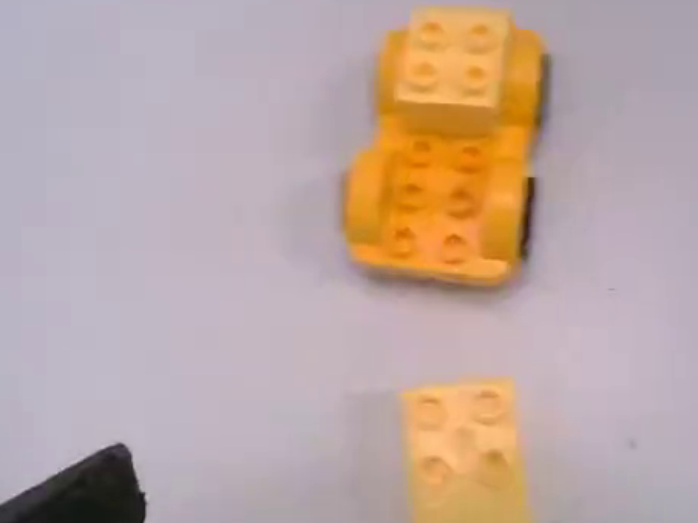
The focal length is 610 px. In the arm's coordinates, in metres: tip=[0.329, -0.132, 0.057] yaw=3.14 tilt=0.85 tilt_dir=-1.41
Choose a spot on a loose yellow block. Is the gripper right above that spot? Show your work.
Loose yellow block: pixel (471, 514)
Spot straight below the gripper: (482, 484)
Offset right in the picture ≈ -0.004 m
Offset up in the picture ≈ -0.007 m
Picture right, in the arm's axes = (cos(yaw), sin(yaw)) = (cos(3.14), sin(3.14)) = (-1.000, 0.002)
Picture up, in the arm's axes = (-sin(yaw), cos(yaw)) = (-0.002, -1.000)
Move = offset right · picture right + offset up · picture up = -0.004 · (-1.000, 0.002) + (-0.007) · (-0.002, -1.000) = (0.004, 0.007) m
New position = tip + move = (0.329, -0.132) + (0.004, 0.007) = (0.333, -0.125) m
Length of the move = √(0.004² + 0.007²) = 0.008 m
Lined up (within 0.02 m)? 0.008 < 0.02, so yes
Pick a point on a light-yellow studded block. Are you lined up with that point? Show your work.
Light-yellow studded block: pixel (451, 107)
Spot straight below the gripper: (482, 484)
Offset right in the picture ≈ -0.003 m
Offset up in the picture ≈ 0.108 m
Picture right, in the arm's axes = (cos(yaw), sin(yaw)) = (cos(3.14), sin(3.14)) = (-1.000, 0.002)
Picture up, in the arm's axes = (-sin(yaw), cos(yaw)) = (-0.002, -1.000)
Move = offset right · picture right + offset up · picture up = -0.003 · (-1.000, 0.002) + 0.108 · (-0.002, -1.000) = (0.003, -0.108) m
New position = tip + move = (0.329, -0.132) + (0.003, -0.108) = (0.332, -0.240) m
Length of the move = √(0.003² + (-0.108)²) = 0.108 m
Lined up (within 0.02 m)? 0.108 ≥ 0.02, so no
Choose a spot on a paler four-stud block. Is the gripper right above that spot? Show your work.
Paler four-stud block: pixel (453, 74)
Spot straight below the gripper: (482, 484)
Offset right in the picture ≈ -0.002 m
Offset up in the picture ≈ 0.118 m
Picture right, in the arm's axes = (cos(yaw), sin(yaw)) = (cos(3.14), sin(3.14)) = (-1.000, 0.002)
Picture up, in the arm's axes = (-sin(yaw), cos(yaw)) = (-0.002, -1.000)
Move = offset right · picture right + offset up · picture up = -0.002 · (-1.000, 0.002) + 0.118 · (-0.002, -1.000) = (0.002, -0.118) m
New position = tip + move = (0.329, -0.132) + (0.002, -0.118) = (0.331, -0.250) m
Length of the move = √(0.002² + (-0.118)²) = 0.118 m
Lined up (within 0.02 m)? 0.118 ≥ 0.02, so no
